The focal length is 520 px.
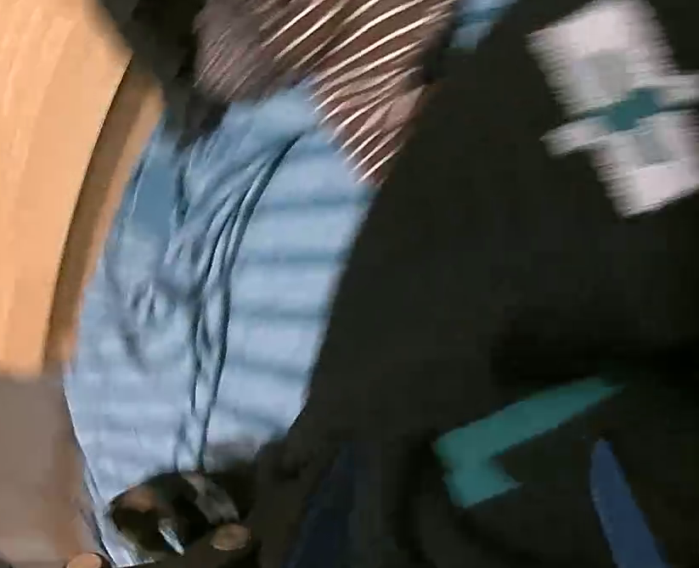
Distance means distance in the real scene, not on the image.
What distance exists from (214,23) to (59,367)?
604 millimetres

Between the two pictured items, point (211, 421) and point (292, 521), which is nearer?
point (292, 521)

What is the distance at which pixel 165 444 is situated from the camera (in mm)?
520

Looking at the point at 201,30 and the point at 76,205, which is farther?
the point at 76,205

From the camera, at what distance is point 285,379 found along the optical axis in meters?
0.410

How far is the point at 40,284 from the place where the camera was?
62.0 cm

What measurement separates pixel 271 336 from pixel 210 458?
14.5 centimetres

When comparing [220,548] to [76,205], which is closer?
[220,548]

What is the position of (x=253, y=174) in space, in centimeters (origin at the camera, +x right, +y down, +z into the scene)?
(-8.7, -9.6, 45.1)

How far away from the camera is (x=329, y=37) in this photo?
32.7cm

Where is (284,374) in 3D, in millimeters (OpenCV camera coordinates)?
(-53, 71, 412)

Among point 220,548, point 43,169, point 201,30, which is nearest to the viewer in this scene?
point 220,548

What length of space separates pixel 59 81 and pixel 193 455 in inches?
16.31

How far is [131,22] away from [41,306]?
43.6 centimetres

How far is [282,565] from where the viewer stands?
0.075 metres

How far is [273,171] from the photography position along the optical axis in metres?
0.438

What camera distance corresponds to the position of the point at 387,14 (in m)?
0.306

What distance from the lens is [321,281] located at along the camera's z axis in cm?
39.0

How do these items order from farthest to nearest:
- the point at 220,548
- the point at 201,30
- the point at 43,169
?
the point at 43,169 > the point at 201,30 > the point at 220,548

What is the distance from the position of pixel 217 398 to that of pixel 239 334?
6.6cm

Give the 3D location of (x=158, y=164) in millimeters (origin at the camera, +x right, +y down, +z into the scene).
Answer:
(-238, -143, 599)

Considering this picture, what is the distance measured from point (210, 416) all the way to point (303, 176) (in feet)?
0.777

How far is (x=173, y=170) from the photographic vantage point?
0.585m
